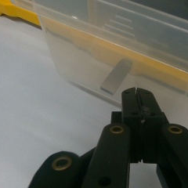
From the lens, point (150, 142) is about 8cm away.
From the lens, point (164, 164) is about 7cm away.
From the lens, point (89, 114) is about 15cm away.
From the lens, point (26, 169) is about 13cm away.
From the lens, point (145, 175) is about 13cm away.
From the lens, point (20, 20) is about 23cm away.
